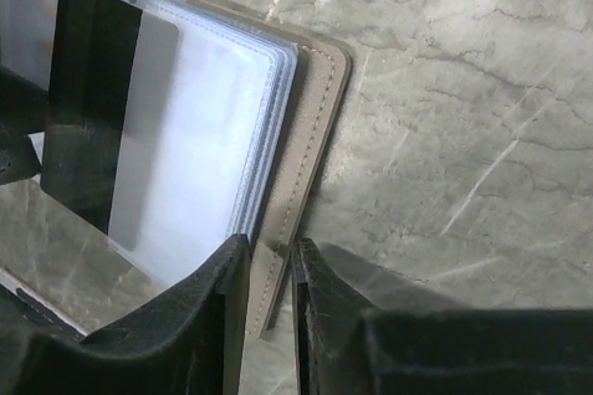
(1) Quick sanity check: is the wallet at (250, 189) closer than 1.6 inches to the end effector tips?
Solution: Yep
